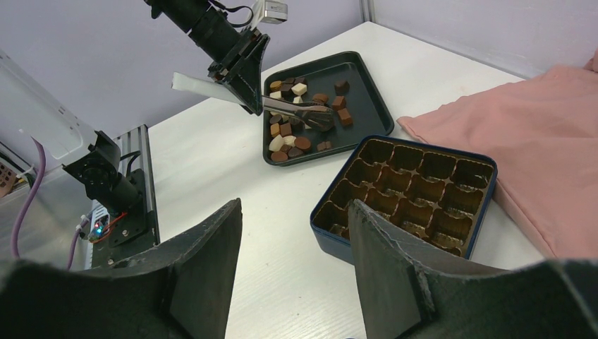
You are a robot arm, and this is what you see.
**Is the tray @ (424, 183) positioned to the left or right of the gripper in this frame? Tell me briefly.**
Right for the tray @ (424, 183).

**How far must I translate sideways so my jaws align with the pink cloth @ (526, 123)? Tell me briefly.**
Best guess: 32.5 centimeters right.

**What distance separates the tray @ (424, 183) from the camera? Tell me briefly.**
It's about 39.7 centimeters away.

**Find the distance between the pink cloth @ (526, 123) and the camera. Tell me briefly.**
Looks like 42.7 centimeters.

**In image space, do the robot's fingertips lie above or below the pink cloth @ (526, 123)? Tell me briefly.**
In the camera image, the robot's fingertips are below the pink cloth @ (526, 123).

